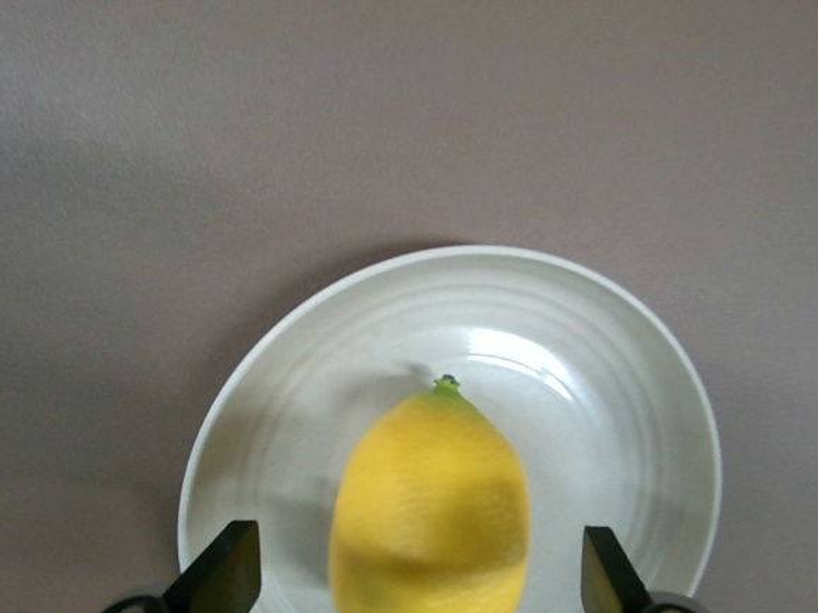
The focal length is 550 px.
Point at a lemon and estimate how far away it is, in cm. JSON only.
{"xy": [431, 519], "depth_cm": 14.9}
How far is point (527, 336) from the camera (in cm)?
19.2
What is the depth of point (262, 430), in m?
0.180
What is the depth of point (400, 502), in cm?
15.3
